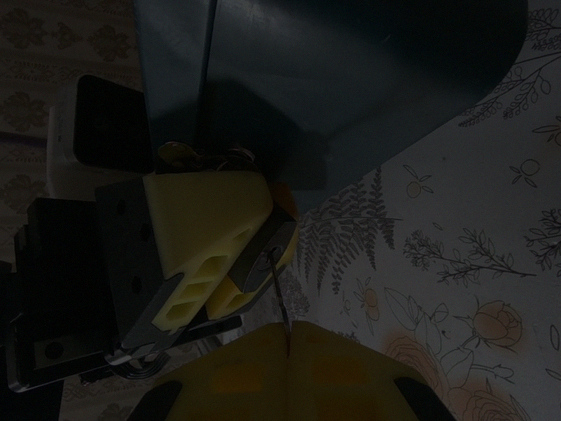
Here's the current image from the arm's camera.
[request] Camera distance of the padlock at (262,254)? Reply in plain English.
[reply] 0.117 metres from the camera.
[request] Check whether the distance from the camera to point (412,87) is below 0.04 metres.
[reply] no
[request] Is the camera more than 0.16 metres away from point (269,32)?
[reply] no
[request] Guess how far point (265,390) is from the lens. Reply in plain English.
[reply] It's roughly 0.060 metres from the lens.
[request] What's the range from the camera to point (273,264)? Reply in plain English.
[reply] I'd estimate 0.123 metres.
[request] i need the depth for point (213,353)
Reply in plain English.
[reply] Estimated at 0.074 metres.
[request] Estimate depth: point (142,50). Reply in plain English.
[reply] 0.084 metres.
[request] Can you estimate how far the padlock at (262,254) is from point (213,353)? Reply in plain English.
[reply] My estimate is 0.047 metres.
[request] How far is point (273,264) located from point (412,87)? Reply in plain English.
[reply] 0.073 metres or so.
